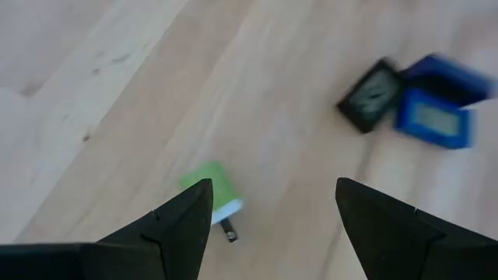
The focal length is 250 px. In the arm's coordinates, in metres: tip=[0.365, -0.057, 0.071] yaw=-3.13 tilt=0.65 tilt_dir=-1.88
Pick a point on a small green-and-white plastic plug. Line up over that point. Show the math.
Small green-and-white plastic plug: at (223, 187)
Going straight down, the gripper lands at: (241, 195)
Gap right in the image: about -0.016 m
Gap up in the image: about 0.003 m
Image right, in the arm's axes = (cos(yaw), sin(yaw)) = (cos(-3.13), sin(-3.13)) = (-1.000, -0.012)
Image up, in the arm's axes = (-sin(yaw), cos(yaw)) = (0.012, -1.000)
Move = gap right * image right + gap up * image up = -0.016 * (-1.000, -0.012) + 0.003 * (0.012, -1.000) = (0.016, -0.003) m
New position = tip + move = (0.365, -0.057) + (0.016, -0.003) = (0.381, -0.060) m
Length of the move = sqrt(0.016^2 + (-0.003)^2) = 0.016 m
Lined up already (within 0.02 m)? 0.016 < 0.02, so yes
